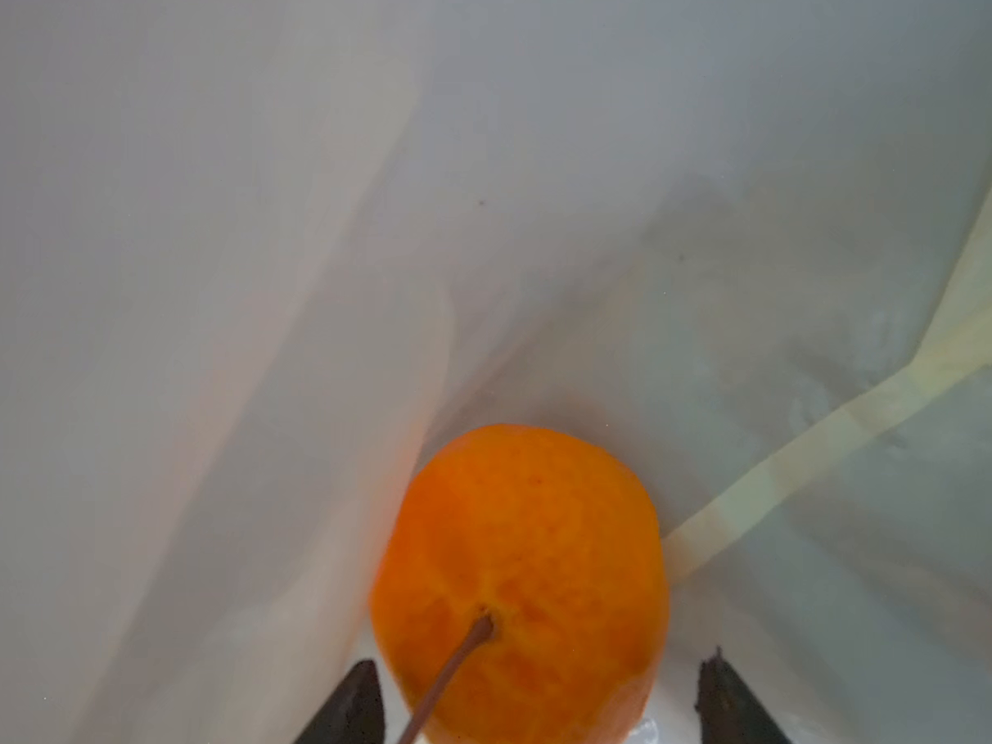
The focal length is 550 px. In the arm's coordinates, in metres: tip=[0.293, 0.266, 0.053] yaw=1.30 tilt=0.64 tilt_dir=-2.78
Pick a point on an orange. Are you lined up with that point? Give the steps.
Orange: at (520, 595)
Where the gripper would land if lowered straight down: (554, 676)
Gap right in the picture ≈ -0.007 m
Gap up in the picture ≈ 0.013 m
Picture right, in the arm's axes = (cos(yaw), sin(yaw)) = (cos(1.30), sin(1.30)) = (0.267, 0.964)
Picture up, in the arm's axes = (-sin(yaw), cos(yaw)) = (-0.964, 0.267)
Move = gap right * picture right + gap up * picture up = -0.007 * (0.267, 0.964) + 0.013 * (-0.964, 0.267) = (-0.014, -0.003) m
Goal = tip + move = (0.293, 0.266) + (-0.014, -0.003) = (0.279, 0.263) m
Length of the move = sqrt((-0.014)^2 + (-0.003)^2) = 0.014 m
Lined up (within 0.02 m)? 0.014 < 0.02, so yes
